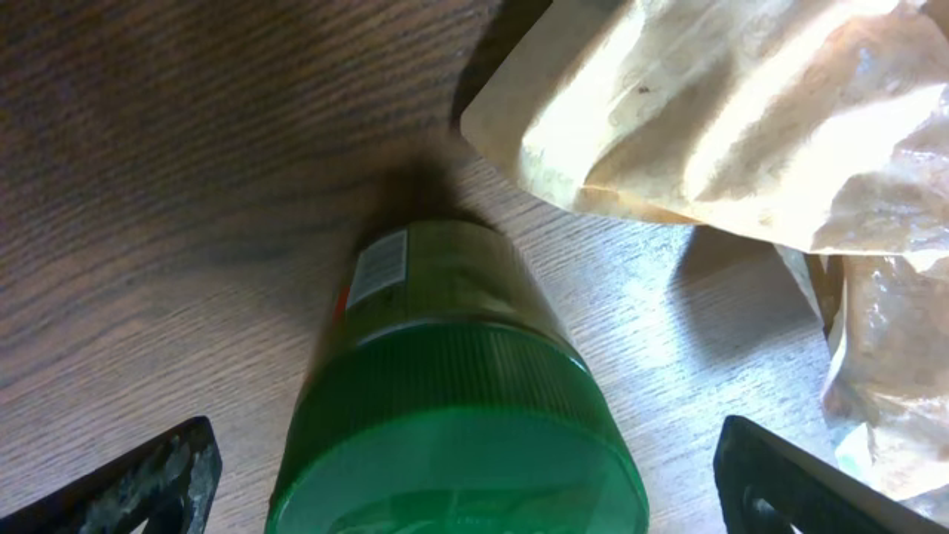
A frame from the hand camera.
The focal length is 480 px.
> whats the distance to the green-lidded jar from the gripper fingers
The green-lidded jar is located 2.6 centimeters from the end effector's fingertips.
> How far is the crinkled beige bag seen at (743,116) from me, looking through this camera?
Along the camera's viewing axis, the crinkled beige bag seen at (743,116) is 10.6 centimeters out.
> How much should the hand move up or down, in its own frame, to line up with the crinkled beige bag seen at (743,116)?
Looking through the wrist camera, the vertical separation between the gripper's forward line and the crinkled beige bag seen at (743,116) is 5.7 centimeters up.
